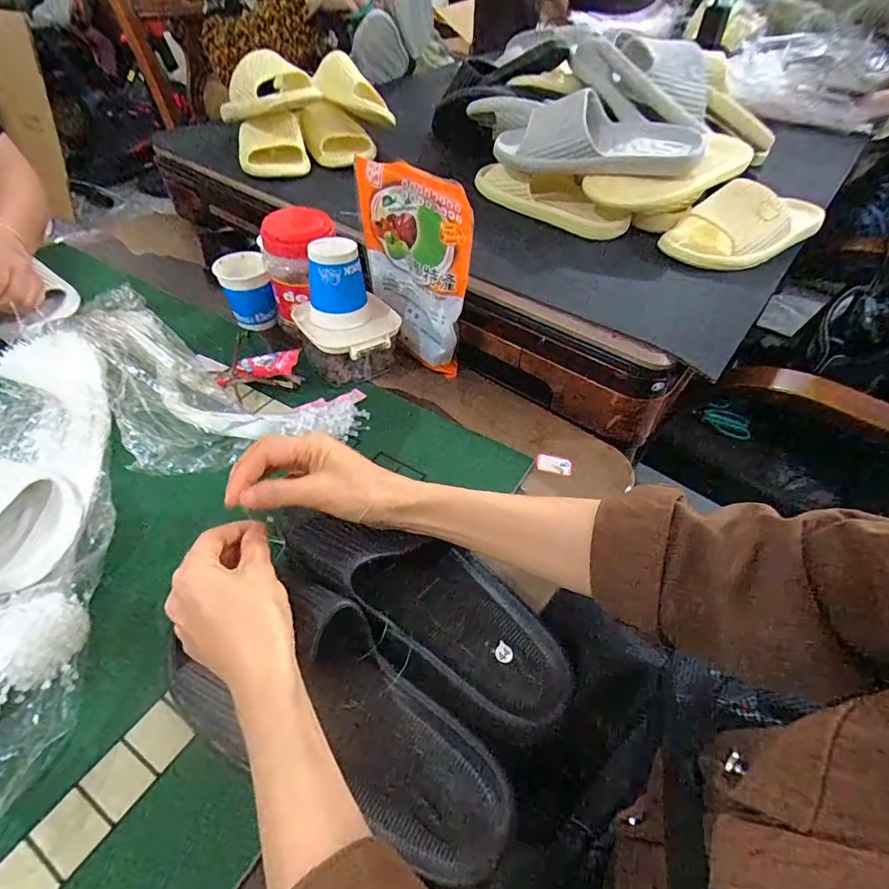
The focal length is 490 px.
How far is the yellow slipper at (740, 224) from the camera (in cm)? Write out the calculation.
Edge pixels: (657, 246), (824, 211)
True size across the view ≈ 21.2 cm
Size in the image = √((824 - 657)² + (246 - 211)²) = 171 px
Depth = focal length · true size / size in the image = 490 · 21.2 / 171 = 60.7 cm
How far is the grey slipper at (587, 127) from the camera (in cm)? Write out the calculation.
Edge pixels: (495, 139), (705, 143)
True size across the view ≈ 26.1 cm
Size in the image = √((705 - 495)² + (143 - 139)²) = 210 px
Depth = focal length · true size / size in the image = 490 · 26.1 / 210 = 60.9 cm
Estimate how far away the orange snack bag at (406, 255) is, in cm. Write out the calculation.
Edge pixels: (410, 165), (438, 373)
True size across the view ≈ 23.9 cm
Size in the image = √((438 - 410)² + (373 - 165)²) = 210 px
Depth = focal length · true size / size in the image = 490 · 23.9 / 210 = 55.8 cm
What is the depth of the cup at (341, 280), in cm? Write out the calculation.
Edge pixels: (337, 236), (337, 314)
True size across the view ≈ 8.8 cm
Size in the image = 314 - 236 = 78 px
Depth = focal length · true size / size in the image = 490 · 8.8 / 78 = 55.3 cm
